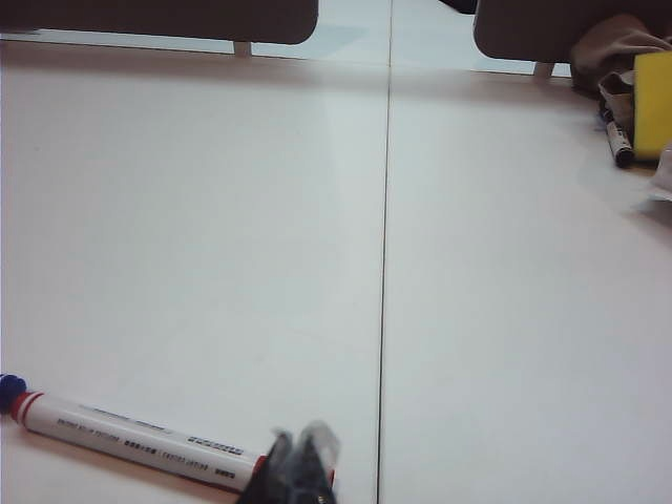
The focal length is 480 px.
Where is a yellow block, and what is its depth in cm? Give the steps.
Position in the image: (654, 65)
Edges: (653, 53), (653, 159)
Size in the image = 159 - 53 = 106 px
Real size ~ 10.4 cm
Depth = focal length * real size / size in the image = 480 * 10.4 / 106 = 47.1 cm
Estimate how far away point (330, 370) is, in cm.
24.8
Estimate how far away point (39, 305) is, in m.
0.28
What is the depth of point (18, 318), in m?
0.27
